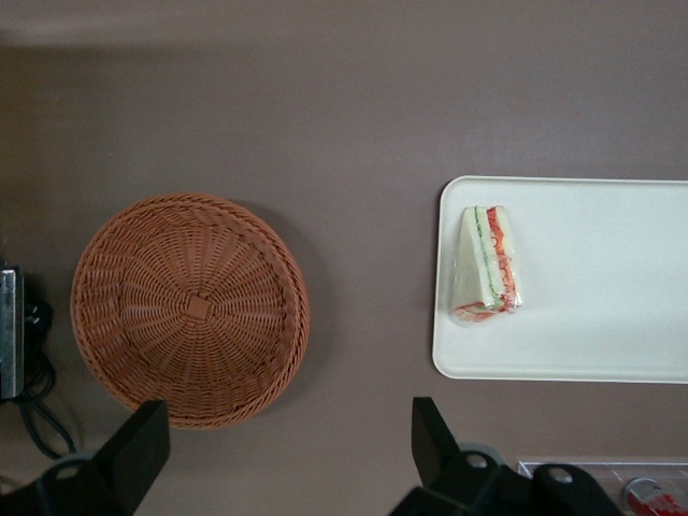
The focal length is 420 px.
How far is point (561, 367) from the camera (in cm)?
55.9
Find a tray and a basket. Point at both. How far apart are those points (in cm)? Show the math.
Tray: pixel (602, 280), depth ≈ 54.3 cm
Basket: pixel (190, 307), depth ≈ 54.2 cm
Offset in the image plane ≈ 53.9 cm
Depth offset = 54.3 − 54.2 = 0.1 cm
Straight-line distance = √(offset in the image plane² + depth offset²) = √(53.9² + 0.1²) = 53.9 cm
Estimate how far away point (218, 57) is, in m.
0.516
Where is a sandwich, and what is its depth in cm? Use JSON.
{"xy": [486, 266], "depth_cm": 47.4}
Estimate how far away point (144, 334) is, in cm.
54.9
